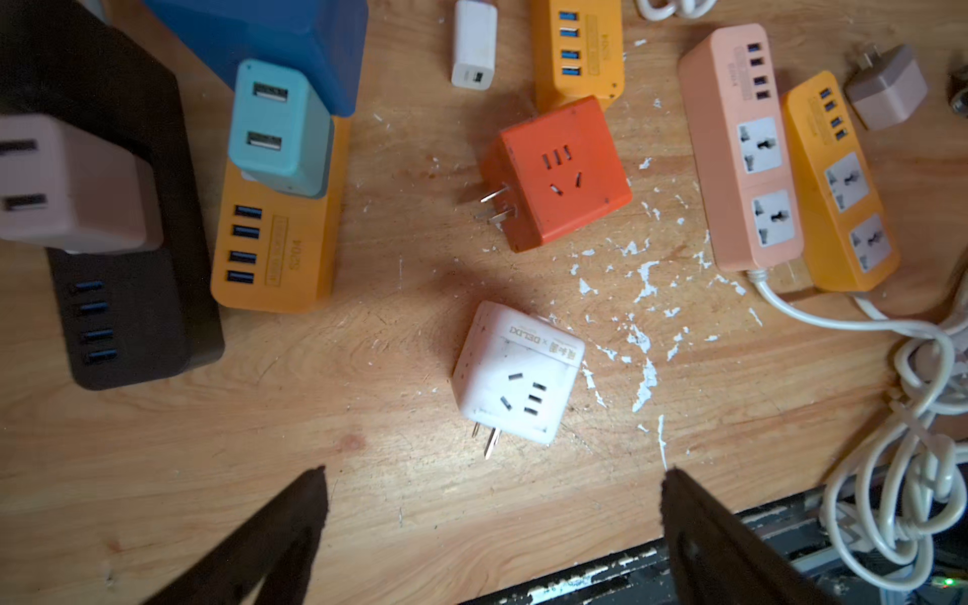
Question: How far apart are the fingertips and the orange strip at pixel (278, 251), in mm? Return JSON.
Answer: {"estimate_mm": 154}

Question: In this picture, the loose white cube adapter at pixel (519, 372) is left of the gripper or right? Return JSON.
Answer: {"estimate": "right"}

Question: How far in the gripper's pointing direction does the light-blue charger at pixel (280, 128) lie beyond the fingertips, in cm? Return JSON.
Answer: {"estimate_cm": 8.5}

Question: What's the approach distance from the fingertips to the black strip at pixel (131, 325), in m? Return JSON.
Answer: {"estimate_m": 0.078}

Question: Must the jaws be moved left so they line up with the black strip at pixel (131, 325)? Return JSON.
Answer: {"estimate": true}

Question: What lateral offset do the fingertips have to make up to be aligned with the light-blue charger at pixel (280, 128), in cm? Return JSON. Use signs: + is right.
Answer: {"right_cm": -8.3}

